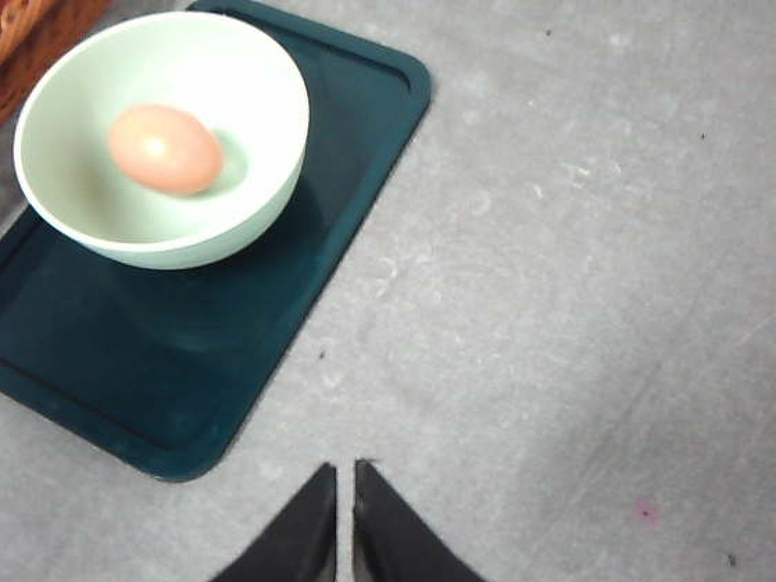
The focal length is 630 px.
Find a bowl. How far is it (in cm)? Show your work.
Location: (203, 63)
Opposite edges: (22, 109), (300, 164)
Span in pixels = sqrt((300 - 22)^2 + (164 - 109)^2) = 283 px
Actual span ≈ 13.5 cm
Depth = focal length * actual span / span in pixels = 630 * 13.5 / 283 = 30.1 cm
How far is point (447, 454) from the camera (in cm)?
28.4
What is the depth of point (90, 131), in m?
0.323
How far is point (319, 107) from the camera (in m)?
0.359
